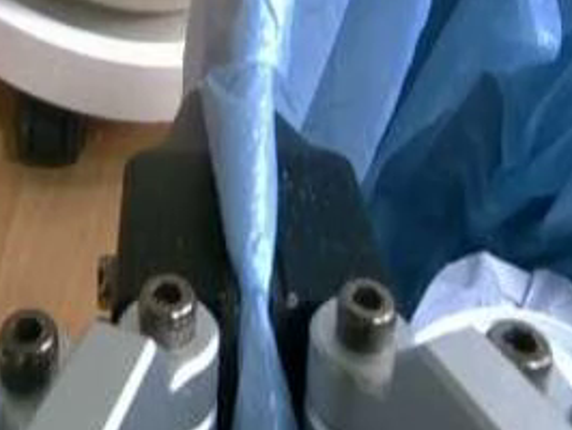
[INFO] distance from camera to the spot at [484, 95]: 22.7 cm
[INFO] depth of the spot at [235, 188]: 9.8 cm
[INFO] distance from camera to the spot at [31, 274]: 46.4 cm
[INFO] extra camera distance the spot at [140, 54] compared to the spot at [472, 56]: 21.5 cm
